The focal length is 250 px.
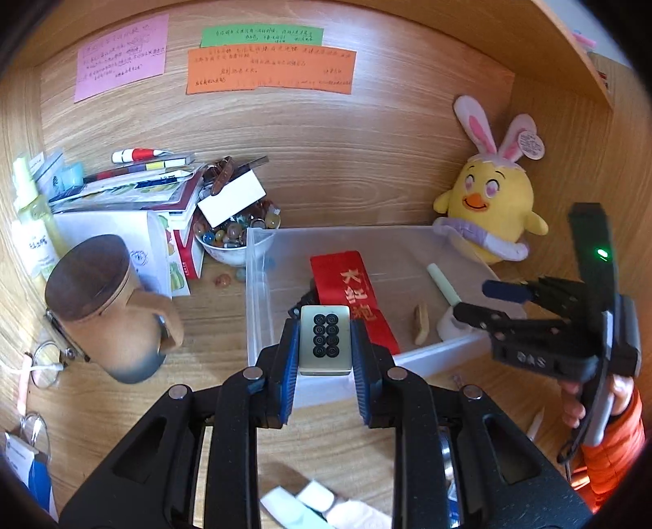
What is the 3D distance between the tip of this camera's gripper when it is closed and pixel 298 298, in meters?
0.151

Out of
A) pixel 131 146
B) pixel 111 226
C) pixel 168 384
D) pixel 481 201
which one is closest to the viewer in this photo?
pixel 111 226

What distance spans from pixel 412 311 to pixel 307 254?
14.0 cm

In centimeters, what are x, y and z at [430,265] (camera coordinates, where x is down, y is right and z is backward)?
(0.4, 14.6, -32.8)

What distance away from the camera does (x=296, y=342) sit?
0.102 meters

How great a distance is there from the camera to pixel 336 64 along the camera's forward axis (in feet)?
0.788

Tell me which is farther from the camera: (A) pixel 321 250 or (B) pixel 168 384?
(A) pixel 321 250

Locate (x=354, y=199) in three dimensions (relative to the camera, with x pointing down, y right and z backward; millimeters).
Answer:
(-99, 44, -381)

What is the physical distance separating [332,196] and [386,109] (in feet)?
0.508

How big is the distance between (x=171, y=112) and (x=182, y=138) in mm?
40

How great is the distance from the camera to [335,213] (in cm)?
38.7

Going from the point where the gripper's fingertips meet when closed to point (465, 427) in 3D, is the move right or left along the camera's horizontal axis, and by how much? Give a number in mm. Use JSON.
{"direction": "right", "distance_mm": 39}

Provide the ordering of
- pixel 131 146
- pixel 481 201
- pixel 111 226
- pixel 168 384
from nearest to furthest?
pixel 111 226 < pixel 168 384 < pixel 131 146 < pixel 481 201

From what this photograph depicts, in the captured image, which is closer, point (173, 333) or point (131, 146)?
point (173, 333)

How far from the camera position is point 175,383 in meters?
0.181

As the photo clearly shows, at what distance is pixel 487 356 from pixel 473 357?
27 mm

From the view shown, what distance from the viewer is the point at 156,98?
0.665ft

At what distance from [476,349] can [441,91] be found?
1.175 feet

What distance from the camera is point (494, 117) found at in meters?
0.323

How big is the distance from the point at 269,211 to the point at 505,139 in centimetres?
40.2

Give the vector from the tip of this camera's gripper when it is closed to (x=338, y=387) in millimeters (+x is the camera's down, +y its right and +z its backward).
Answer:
(55, 9, -34)

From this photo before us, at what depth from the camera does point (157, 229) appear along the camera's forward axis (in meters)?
0.188

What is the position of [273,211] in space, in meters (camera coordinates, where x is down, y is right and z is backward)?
(-0.063, -0.064, -0.299)

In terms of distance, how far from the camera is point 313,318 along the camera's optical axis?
115 millimetres

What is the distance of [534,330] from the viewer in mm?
119

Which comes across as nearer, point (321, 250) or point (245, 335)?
point (245, 335)

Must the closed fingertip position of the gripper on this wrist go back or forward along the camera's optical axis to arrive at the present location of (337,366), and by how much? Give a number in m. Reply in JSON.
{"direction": "back", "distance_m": 0.029}
